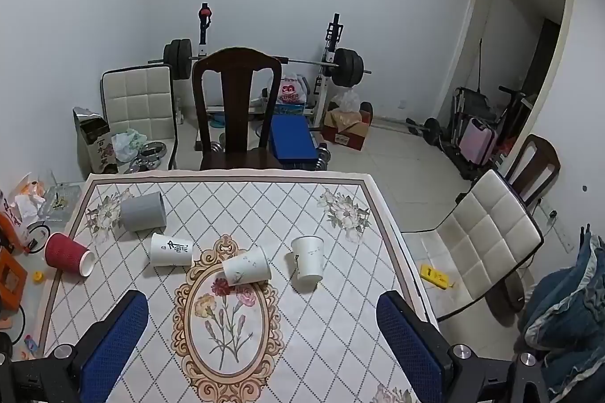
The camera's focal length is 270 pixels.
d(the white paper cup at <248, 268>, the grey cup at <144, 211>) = 27.6cm
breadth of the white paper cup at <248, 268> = 6.2cm
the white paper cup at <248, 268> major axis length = 9.0cm
